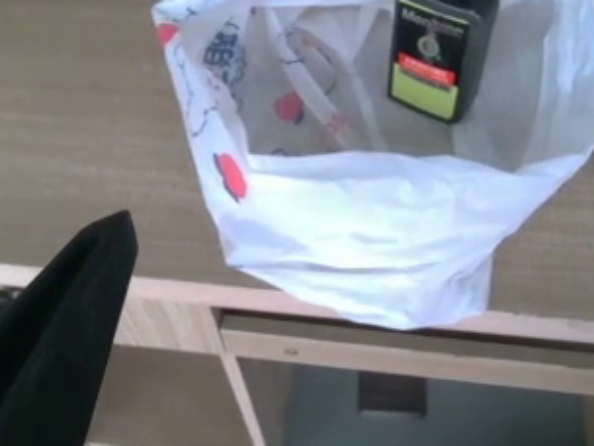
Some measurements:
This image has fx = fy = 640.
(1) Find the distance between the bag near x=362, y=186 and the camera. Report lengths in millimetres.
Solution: 337 millimeters.
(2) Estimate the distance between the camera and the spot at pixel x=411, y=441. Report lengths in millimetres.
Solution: 1052 millimeters.
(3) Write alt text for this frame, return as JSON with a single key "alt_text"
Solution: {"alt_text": "Wrist camera view of an open white plastic bag with red and blue prints on a wooden surface, with a dark bottle with a green and red label inside and a black gripper finger at the left."}
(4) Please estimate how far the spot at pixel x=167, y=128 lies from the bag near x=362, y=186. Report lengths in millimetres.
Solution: 216 millimeters.
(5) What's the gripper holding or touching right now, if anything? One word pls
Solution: Nothing
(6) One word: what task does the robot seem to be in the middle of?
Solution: Bagging
